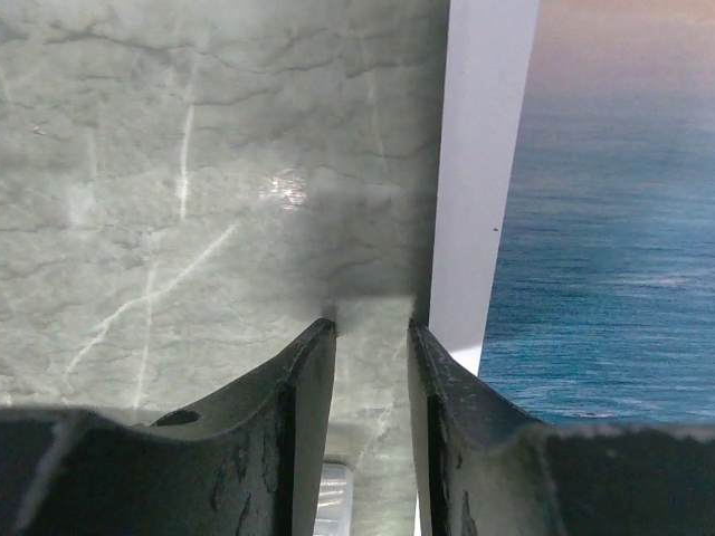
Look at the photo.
[request] Which has the lower depth value, the spot at pixel (x=246, y=97) or the spot at pixel (x=312, y=271)?
[reply] The spot at pixel (x=246, y=97)
[request] Distance of the spot at pixel (x=246, y=97) relative to the spot at pixel (x=545, y=288)? (Unit: mm)
[reply] 96 mm
[request] If I'm looking through this camera, how far away is the spot at pixel (x=602, y=99)? (Unit: mm)
[reply] 105 mm
[request] What's nearer the camera in this picture, the spot at pixel (x=545, y=288) or the spot at pixel (x=526, y=79)?
[reply] The spot at pixel (x=526, y=79)
[request] Give me the range from the camera to the spot at pixel (x=569, y=106). (Unit: mm)
[reply] 106 mm
[request] depth from camera for the spot at pixel (x=659, y=360)
(Unit: mm)
[reply] 151 mm
